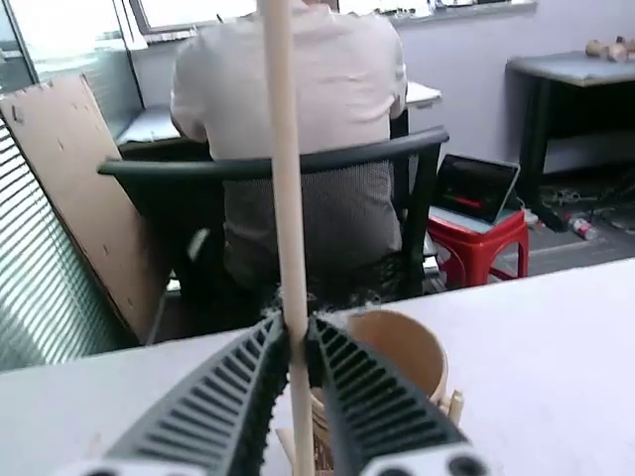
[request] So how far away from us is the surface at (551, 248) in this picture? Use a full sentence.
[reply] Along the camera's viewing axis, the surface at (551, 248) is 185.0 centimeters out.
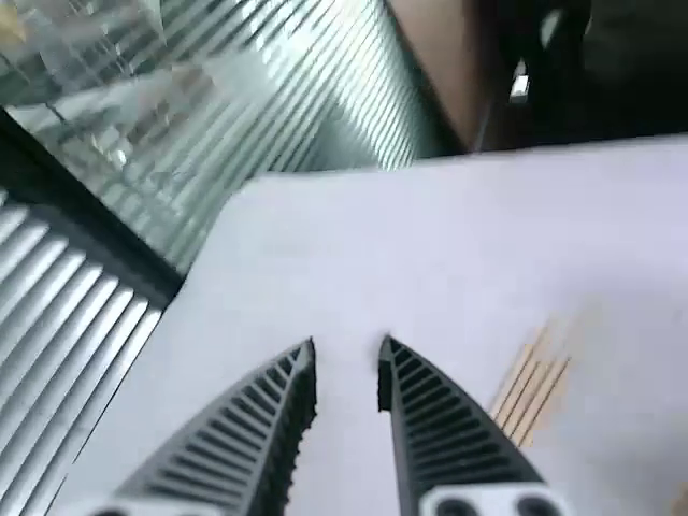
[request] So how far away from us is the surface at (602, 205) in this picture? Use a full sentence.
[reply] Along the camera's viewing axis, the surface at (602, 205) is 37.1 centimeters out.
